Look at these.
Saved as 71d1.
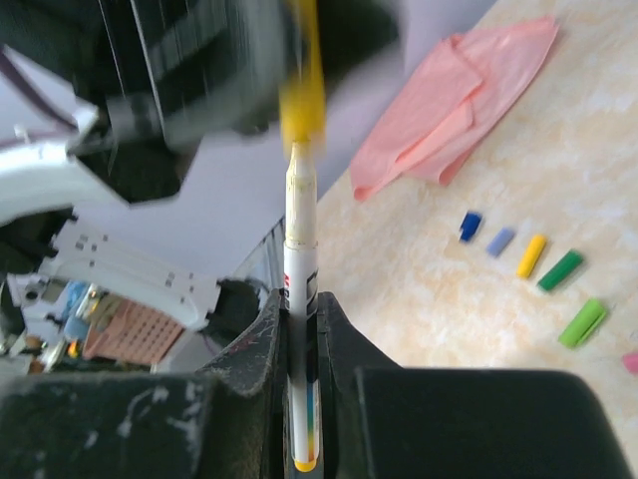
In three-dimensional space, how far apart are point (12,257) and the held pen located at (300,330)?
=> 425 mm
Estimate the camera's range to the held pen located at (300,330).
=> Somewhere near 100 mm.
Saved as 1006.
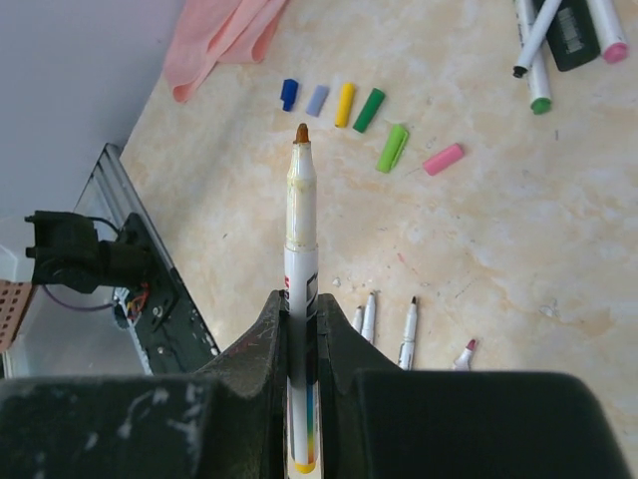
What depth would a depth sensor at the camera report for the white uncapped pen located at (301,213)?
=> Maybe 104 mm.
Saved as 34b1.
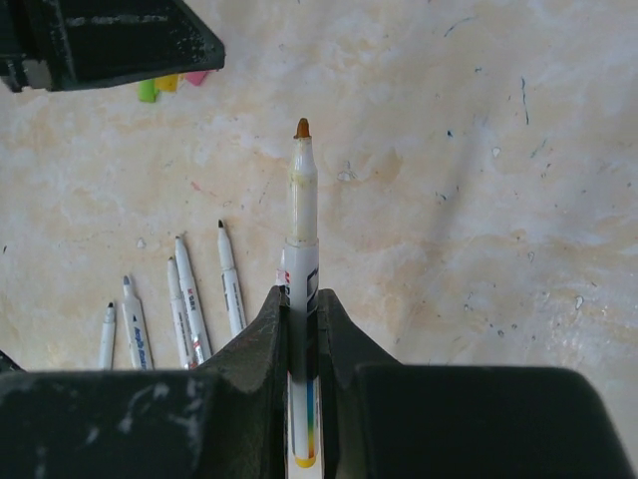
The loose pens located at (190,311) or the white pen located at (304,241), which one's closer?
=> The white pen is nearer.
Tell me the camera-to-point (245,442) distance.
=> That's 53 mm.
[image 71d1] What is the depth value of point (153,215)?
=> Estimated at 785 mm.
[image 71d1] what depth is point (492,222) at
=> I'd say 416 mm.
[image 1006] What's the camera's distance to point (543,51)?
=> I'd estimate 279 mm.
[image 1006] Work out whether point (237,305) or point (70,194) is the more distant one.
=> Point (70,194), I'd say.
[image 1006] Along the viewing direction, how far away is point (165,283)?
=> Depth: 524 mm.
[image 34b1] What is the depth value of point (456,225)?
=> Estimated at 211 mm.
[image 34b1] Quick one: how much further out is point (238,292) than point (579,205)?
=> I'd say 72 mm.
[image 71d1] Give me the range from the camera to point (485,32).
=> Point (485,32) sits about 572 mm away.
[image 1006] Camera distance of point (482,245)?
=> Depth: 285 mm.
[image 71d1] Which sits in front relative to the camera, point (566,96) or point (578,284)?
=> Point (578,284) is the nearer one.
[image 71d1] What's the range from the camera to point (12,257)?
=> Looks like 393 mm.
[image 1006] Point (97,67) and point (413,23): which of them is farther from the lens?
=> Point (97,67) is further.
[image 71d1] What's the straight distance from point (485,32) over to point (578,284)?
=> About 429 mm, straight-line.
